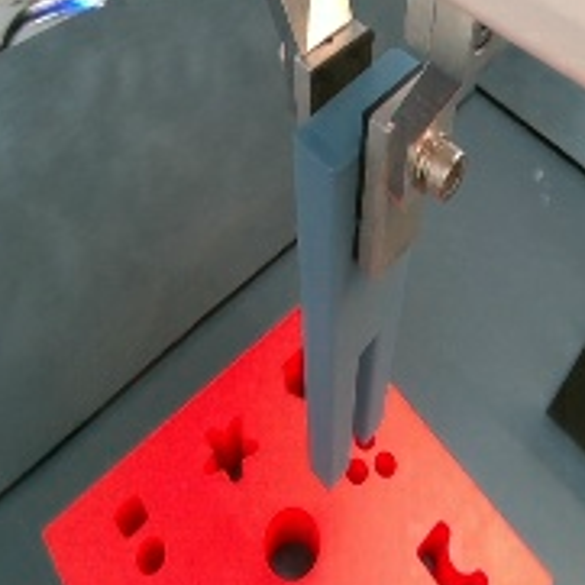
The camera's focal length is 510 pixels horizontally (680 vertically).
Find the depth of the red board at column 163, row 470.
Answer:
around 33.8 cm
Are the camera and pixel column 580, row 53 more than 8.8 cm apart?
Answer:
no
Which is nearer to us in this shot, pixel column 224, row 583 or pixel column 311, row 95?
Answer:
pixel column 311, row 95
Along the viewing direction, how far away is pixel column 21, row 1?
Answer:
around 60.8 cm
camera to pixel column 273, row 547 distance pls
Answer:
around 34.1 cm
